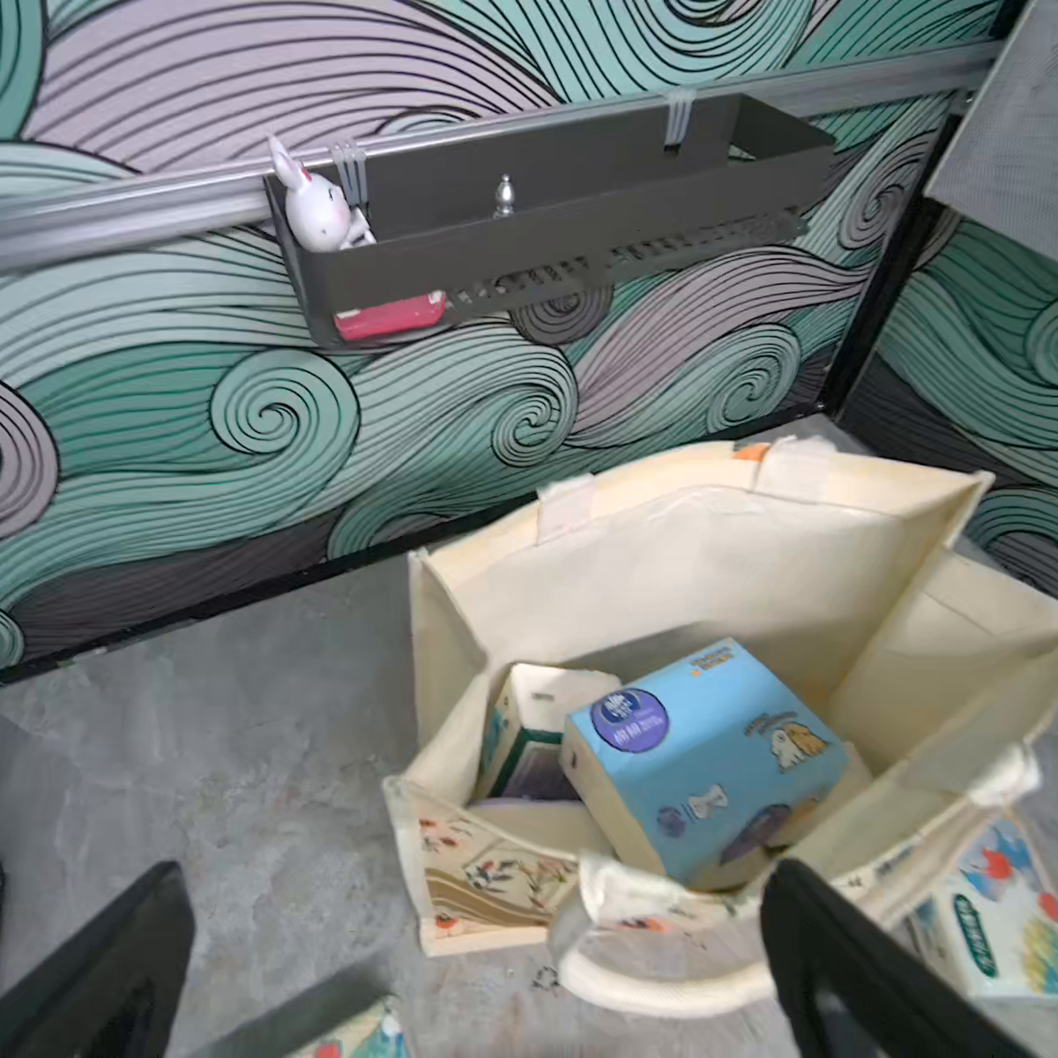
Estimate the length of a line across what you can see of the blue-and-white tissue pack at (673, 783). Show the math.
True size: about 14.0 cm
Opposite edges: (611, 840), (783, 684)
Size in pixels = sqrt((783 - 611)^2 + (840 - 684)^2) = 232 px
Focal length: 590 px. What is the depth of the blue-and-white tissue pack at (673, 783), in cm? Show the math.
Depth = focal length * true size / size in pixels = 590 * 14.0 / 232 = 35.6 cm
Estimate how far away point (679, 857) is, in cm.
31.4
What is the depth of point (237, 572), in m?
0.680
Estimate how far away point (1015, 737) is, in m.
0.244
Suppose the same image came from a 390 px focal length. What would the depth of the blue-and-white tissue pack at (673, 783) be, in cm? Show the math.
Depth = focal length * true size / size in pixels = 390 * 14.0 / 232 = 23.5 cm
